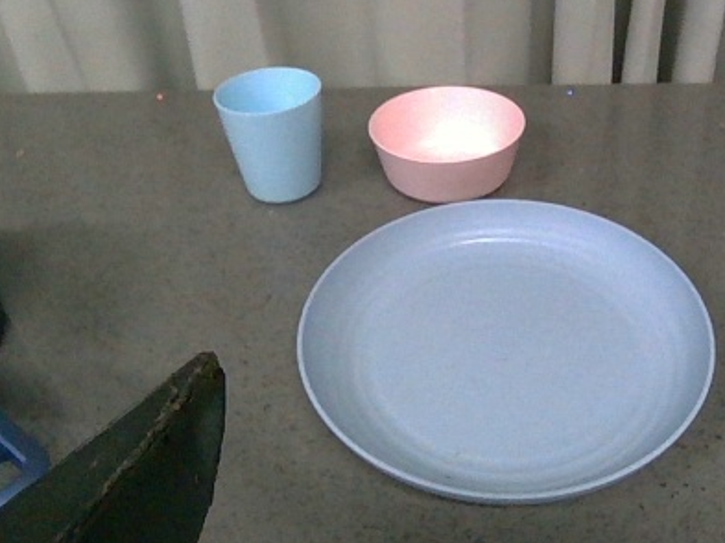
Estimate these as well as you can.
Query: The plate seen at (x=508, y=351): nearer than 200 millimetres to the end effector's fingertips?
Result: No.
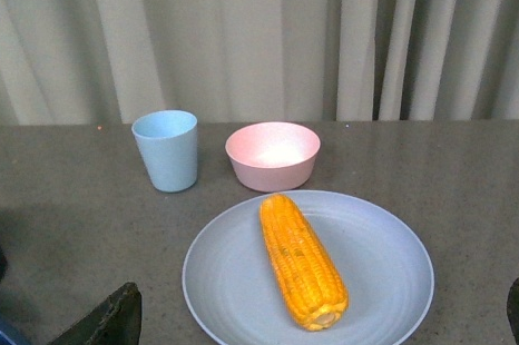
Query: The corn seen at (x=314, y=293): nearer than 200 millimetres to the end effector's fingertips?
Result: No.
